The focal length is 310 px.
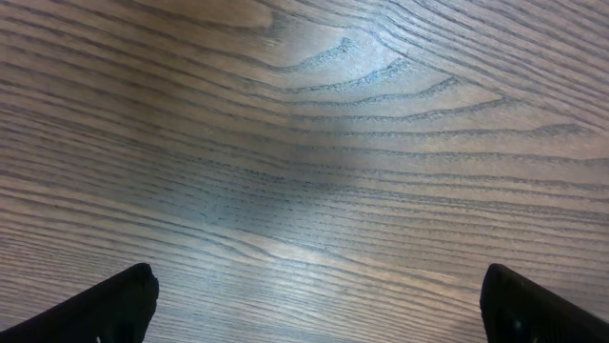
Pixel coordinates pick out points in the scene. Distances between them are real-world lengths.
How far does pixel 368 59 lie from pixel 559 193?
0.500ft

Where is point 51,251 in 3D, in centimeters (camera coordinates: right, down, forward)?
(-15.2, 4.7, 18.3)

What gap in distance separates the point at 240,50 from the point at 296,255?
0.407ft

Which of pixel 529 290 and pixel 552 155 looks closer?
pixel 529 290

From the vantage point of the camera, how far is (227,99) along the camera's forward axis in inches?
6.20

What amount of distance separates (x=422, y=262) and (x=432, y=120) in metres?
0.096

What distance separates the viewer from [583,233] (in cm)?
20.7

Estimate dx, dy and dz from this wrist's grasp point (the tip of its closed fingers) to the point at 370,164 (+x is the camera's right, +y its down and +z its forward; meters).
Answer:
(0.038, -0.038, 0.082)

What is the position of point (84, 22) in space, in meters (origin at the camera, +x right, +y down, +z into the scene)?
(-0.101, -0.069, 0.140)

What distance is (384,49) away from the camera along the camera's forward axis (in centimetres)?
15.4

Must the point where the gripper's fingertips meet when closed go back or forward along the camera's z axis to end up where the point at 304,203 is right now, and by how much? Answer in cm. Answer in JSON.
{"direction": "forward", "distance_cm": 8.8}

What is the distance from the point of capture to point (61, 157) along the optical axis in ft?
0.533

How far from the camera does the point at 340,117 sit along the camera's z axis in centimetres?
16.5

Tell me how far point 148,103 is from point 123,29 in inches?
1.37

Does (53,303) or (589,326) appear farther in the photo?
(53,303)

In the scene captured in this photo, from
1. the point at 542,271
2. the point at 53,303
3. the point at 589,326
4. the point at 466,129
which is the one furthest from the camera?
the point at 542,271

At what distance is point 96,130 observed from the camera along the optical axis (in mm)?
158

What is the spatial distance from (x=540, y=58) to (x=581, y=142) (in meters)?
0.062

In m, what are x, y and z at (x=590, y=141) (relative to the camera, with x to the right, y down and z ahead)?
(0.169, -0.018, 0.181)

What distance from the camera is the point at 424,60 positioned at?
0.157 m

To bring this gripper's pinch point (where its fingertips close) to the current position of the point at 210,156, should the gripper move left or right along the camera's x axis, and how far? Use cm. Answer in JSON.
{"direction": "left", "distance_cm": 5.1}

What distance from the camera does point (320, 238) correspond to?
0.633 feet

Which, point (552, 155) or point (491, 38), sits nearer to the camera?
point (491, 38)

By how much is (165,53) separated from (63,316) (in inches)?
4.84

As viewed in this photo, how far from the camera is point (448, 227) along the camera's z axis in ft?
0.646

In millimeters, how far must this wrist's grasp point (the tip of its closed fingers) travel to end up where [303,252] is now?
102

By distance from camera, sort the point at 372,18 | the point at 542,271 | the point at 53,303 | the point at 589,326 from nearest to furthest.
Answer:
the point at 589,326 → the point at 372,18 → the point at 53,303 → the point at 542,271
